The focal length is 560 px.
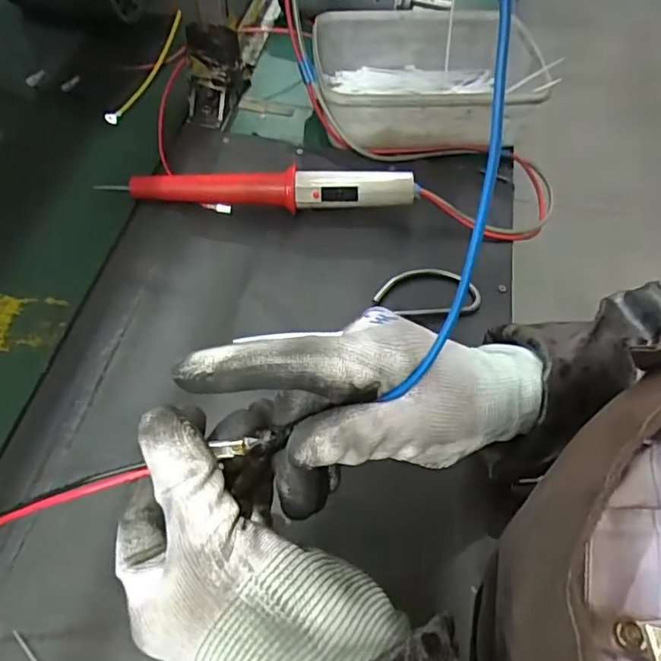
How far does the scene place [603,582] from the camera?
0.196m

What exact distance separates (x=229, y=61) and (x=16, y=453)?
0.418 m

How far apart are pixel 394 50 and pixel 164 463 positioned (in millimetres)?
560

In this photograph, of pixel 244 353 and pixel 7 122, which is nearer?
pixel 244 353

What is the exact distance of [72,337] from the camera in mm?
430

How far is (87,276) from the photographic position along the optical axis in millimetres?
467

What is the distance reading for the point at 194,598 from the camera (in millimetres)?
198

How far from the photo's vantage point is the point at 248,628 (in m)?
0.191

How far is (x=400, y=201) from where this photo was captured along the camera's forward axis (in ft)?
1.601

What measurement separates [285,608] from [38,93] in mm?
639

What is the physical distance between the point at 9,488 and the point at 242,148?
0.376m

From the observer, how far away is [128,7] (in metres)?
0.674

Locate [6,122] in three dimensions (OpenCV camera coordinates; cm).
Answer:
(-35.5, -22.7, 60.8)

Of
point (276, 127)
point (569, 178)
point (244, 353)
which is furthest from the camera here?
point (569, 178)

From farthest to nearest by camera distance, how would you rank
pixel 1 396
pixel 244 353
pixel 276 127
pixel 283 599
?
1. pixel 276 127
2. pixel 1 396
3. pixel 244 353
4. pixel 283 599

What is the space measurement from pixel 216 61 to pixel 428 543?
0.484 m

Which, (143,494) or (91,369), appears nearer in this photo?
(143,494)

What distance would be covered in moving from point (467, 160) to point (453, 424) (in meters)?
0.397

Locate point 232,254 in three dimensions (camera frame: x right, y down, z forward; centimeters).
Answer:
(-8.5, -6.6, 48.3)

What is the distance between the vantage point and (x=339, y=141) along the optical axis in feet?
1.798

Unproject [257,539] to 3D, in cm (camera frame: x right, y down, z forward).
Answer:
(-2.8, 7.8, 20.8)

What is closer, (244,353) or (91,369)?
(244,353)

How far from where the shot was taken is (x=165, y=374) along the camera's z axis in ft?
1.364
